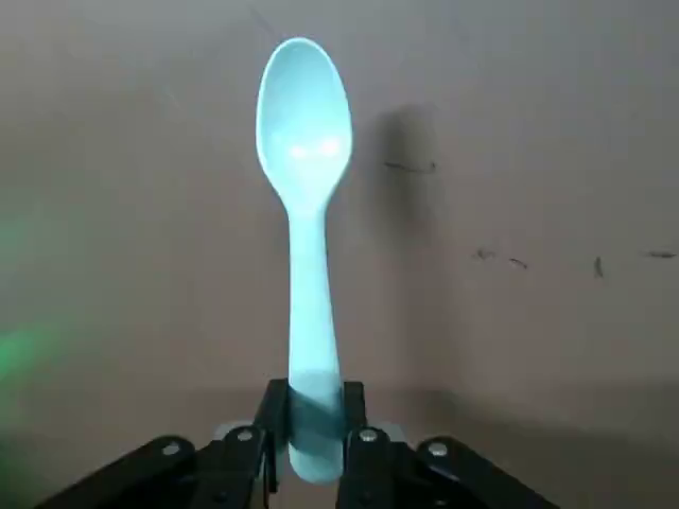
Tell me whether the spot at pixel [250, 207] is closer to the camera than the small spoon at [306, 211]. no
Of the two, the spot at pixel [637, 92] and the spot at pixel [10, 282], which is closest to the camera? spot at pixel [637, 92]
Is the gap between the camera and the spot at pixel [112, 121] smaller than 0.5 m? yes
Identify the one closer to the camera: the spot at pixel [223, 350] or the spot at pixel [431, 472]. spot at pixel [431, 472]
Depth to the spot at pixel [425, 251], please. Measure in m. Number only. 0.179
